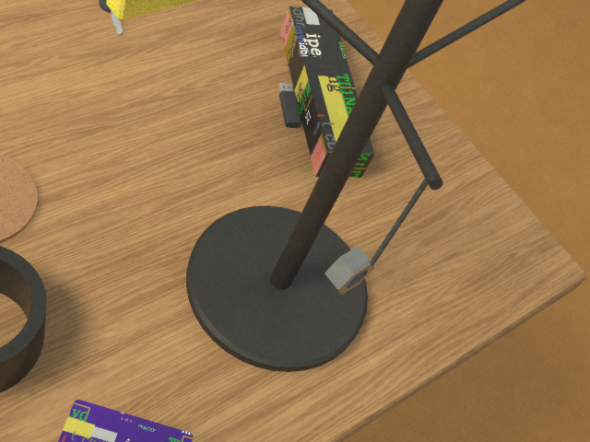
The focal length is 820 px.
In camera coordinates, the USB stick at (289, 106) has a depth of 78 centimeters.
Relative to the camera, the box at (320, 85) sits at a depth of 77 centimeters.
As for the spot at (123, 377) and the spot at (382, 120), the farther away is the spot at (382, 120).
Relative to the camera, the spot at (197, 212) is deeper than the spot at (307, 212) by 12 centimeters.
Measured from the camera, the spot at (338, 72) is 78 centimeters away.
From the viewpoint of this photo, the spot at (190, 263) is 65 centimeters away.
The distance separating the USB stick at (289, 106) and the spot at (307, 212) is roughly 23 centimeters.
